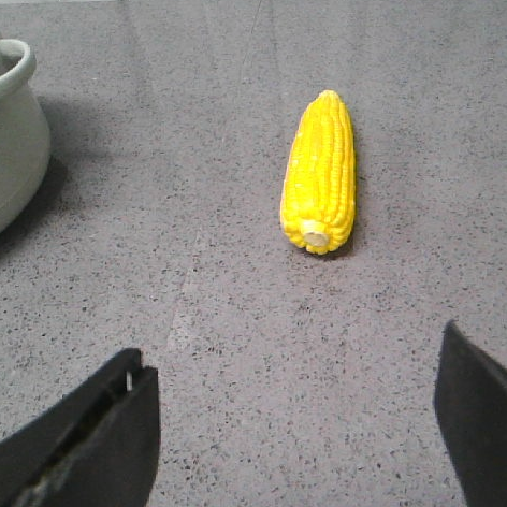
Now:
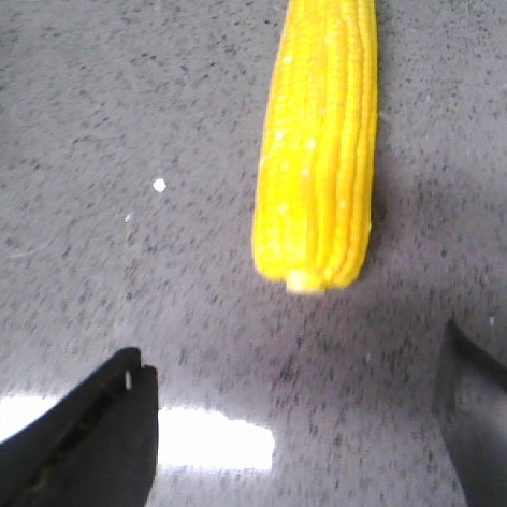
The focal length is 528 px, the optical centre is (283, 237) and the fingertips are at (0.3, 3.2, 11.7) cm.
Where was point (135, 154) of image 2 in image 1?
[205, 201]
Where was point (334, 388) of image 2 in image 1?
[339, 313]
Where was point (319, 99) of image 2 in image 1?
[318, 142]
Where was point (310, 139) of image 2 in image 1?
[313, 156]
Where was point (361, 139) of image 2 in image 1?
[345, 161]
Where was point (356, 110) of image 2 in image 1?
[340, 148]
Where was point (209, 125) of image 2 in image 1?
[252, 186]
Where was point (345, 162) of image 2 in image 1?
[335, 167]
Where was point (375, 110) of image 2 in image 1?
[353, 156]
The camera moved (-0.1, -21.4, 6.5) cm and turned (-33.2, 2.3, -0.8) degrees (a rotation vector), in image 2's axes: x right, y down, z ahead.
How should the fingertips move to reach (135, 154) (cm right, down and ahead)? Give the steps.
In image 1: (205, 201)
Lens distortion: small
Without the rotation = (205, 201) rotated by (33.2, -2.3, 0.8) degrees = (163, -166)
Disparity in y = -166 − 154 = -320 px
Pixels from centre = -166 − 237 = -403 px
Depth = (focal length × move down − pixels from centre × move ahead) / disparity = (528 × (-21.4) − (-403) × 6.5) / (-320) = (-11299.2 − (-2619.5)) / (-320) = -8679.7 / (-320) = 27.1 cm
Right of the camera = (x − centre x) × depth / focal length = (135 − 283) × 27.1 / 528 = -7.6 cm
Down from the camera = (y − centre y) × depth / focal length = (154 − 237) × 27.1 / 528 = -4.3 cm
From the fingertips = (right, down, depth) − fingertips = (-7.6, -4.3, 27.1) − (0.3, 3.2, 11.7) = (-7.9, -7.5, 15.4) cm
Would the fingertips close on that exact spot? no
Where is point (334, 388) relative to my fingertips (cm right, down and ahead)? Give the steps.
In image 1: (339, 313)
Lens distortion: small
Without the rotation = (339, 313) rotated by (33.2, -2.3, 0.8) degrees = (322, -8)
Disparity in y = -8 − 388 = -396 px
Pixels from centre = -8 − 237 = -245 px
Depth = (focal length × move down − pixels from centre × move ahead) / disparity = (528 × (-21.4) − (-245) × 6.5) / (-396) = (-11299.2 − (-1592.5)) / (-396) = -9706.7 / (-396) = 24.5 cm
Right of the camera = (x − centre x) × depth / focal length = (334 − 283) × 24.5 / 528 = 2.4 cm
Down from the camera = (y − centre y) × depth / focal length = (388 − 237) × 24.5 / 528 = 7.0 cm
From the fingertips = (right, down, depth) − fingertips = (2.4, 7.0, 24.5) − (0.3, 3.2, 11.7) = (2.1, 3.8, 12.8) cm
Would the fingertips close on that exact spot? no
